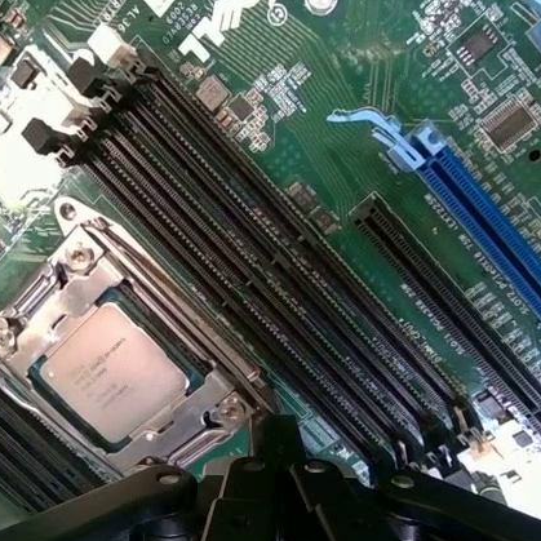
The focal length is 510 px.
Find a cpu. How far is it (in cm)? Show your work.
Position in the image: (115, 372)
Edge pixels: (72, 334), (153, 416)
Size in pixels = √((153 − 72)² + (416 − 334)²) = 115 px
Physical size ≈ 3.9 cm
Distance = focal length × physical size / size in pixels = 510 × 3.9 / 115 = 17.3 cm
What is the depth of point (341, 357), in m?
0.157
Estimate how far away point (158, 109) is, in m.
0.142
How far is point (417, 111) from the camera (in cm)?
13.2
